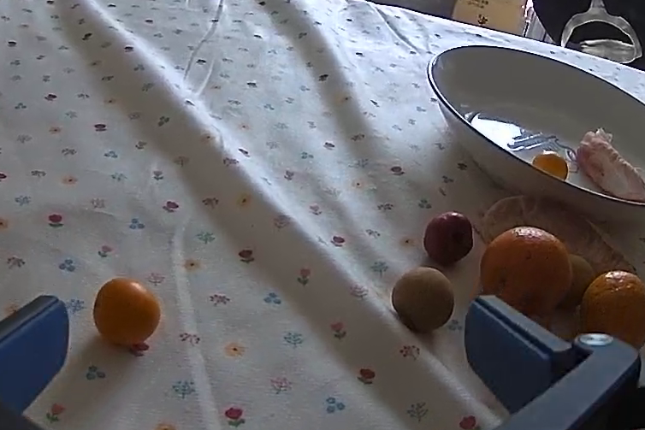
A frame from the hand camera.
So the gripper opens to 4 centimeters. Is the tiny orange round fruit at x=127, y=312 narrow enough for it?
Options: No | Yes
Yes
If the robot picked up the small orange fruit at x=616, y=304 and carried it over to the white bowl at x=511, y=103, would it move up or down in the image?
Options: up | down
up
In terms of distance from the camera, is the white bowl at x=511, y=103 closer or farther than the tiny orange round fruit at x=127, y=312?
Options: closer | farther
farther
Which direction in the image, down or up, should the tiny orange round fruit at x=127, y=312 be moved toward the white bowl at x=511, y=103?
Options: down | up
up
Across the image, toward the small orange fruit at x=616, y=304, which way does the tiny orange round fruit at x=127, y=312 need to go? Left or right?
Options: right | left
right
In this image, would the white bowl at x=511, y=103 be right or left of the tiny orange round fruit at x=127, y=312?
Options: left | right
right
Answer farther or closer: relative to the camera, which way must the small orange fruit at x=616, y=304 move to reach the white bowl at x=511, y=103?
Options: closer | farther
farther
